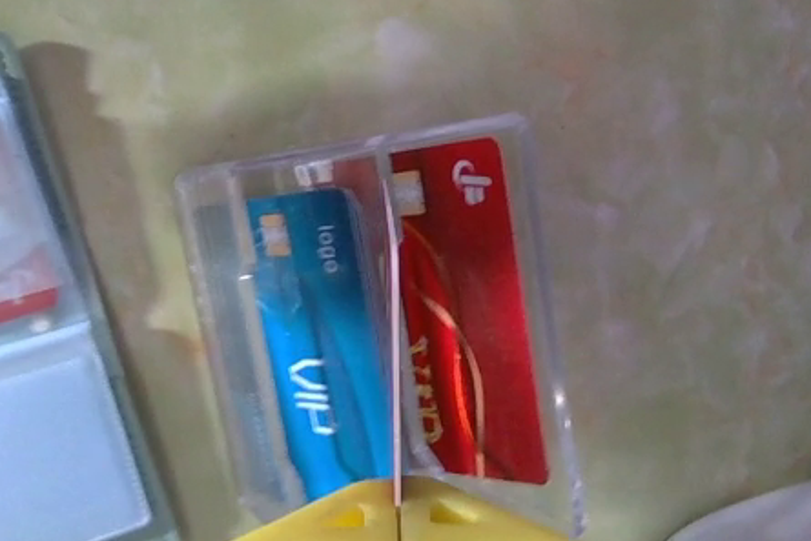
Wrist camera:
### Seen from the camera, is the motion right or left when the hand shifts sideways from where the blue credit card located at <312, 279> is to where the red card located at <465, 316> is?
right

### If one person said the red card located at <465, 316> is left of the blue credit card located at <312, 279> and another said the blue credit card located at <312, 279> is left of the red card located at <465, 316>, which claim would be wrong, the second claim or the first claim?
the first claim

